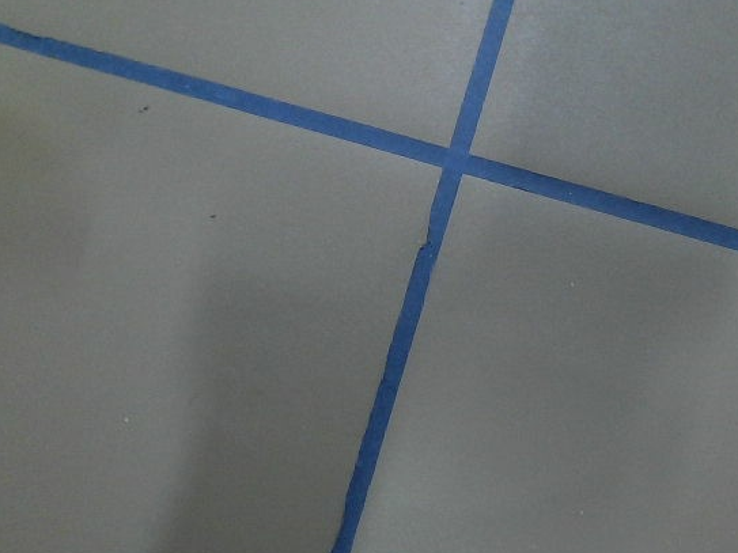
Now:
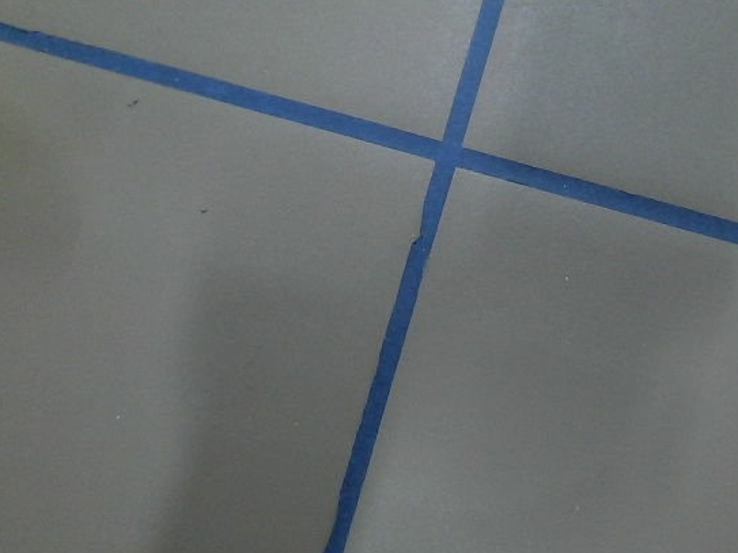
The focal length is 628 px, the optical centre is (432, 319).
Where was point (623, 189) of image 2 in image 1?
[628, 196]
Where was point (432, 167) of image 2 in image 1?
[440, 174]
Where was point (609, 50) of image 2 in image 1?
[615, 59]
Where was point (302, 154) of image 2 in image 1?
[310, 160]
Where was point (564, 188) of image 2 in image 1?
[570, 195]
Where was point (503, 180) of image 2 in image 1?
[509, 186]
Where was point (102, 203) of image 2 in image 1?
[112, 207]
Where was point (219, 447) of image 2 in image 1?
[226, 450]
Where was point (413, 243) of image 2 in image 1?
[420, 249]
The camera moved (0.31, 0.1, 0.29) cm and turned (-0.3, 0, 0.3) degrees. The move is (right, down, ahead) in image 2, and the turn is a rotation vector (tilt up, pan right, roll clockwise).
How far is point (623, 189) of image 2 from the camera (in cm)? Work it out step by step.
Match in image 1: (628, 196)
Lens distortion: small
Without the rotation = (628, 196) rotated by (0.3, 0, -0.3) degrees = (628, 192)
Shift in x = 628 - 623 = 5 px, too small to triangulate
Depth by eye ~ 30.6 cm
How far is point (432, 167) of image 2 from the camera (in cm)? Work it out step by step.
Match in image 1: (440, 174)
Lens distortion: small
Without the rotation = (440, 174) rotated by (0.3, 0, -0.3) degrees = (439, 170)
Shift in x = 439 - 432 = 7 px, too small to triangulate
Depth by eye ~ 31.0 cm
